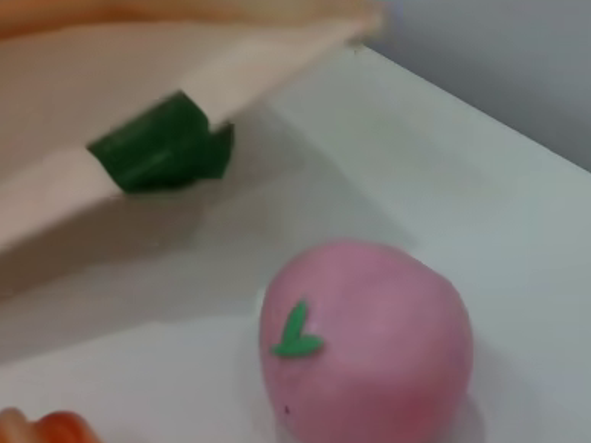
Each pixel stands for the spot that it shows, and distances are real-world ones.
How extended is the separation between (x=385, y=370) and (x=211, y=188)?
0.177m

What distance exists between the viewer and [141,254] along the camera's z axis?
37.8 cm

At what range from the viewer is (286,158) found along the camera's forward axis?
0.436m

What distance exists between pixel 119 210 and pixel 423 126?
0.515 ft

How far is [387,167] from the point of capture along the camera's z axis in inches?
16.92

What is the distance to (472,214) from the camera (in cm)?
39.8

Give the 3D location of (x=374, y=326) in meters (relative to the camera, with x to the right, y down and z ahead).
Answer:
(0.023, 0.030, 0.264)

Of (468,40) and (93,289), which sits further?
(468,40)

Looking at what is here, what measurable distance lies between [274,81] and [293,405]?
0.438 ft

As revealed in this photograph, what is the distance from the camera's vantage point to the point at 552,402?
31.3 cm

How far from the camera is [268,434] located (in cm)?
30.3

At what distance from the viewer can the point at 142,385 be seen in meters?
0.322

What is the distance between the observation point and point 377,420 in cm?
26.4

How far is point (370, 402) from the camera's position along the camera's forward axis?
0.859 ft

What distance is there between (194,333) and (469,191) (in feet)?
0.477

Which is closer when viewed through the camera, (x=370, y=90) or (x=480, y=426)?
(x=480, y=426)

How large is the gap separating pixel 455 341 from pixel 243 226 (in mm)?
143

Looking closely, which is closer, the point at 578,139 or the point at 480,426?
the point at 480,426

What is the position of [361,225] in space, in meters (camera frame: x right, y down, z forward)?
(0.028, 0.002, 0.393)

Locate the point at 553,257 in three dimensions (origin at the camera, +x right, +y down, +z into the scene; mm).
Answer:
(106, 15, 374)

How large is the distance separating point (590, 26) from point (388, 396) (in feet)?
0.805
